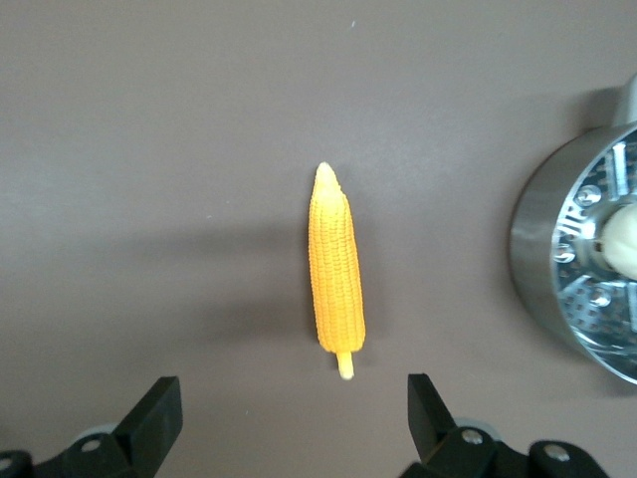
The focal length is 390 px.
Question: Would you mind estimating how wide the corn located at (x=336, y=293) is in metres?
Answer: 0.045

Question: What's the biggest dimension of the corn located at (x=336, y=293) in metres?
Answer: 0.213

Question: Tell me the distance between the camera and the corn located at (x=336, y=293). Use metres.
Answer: 0.356

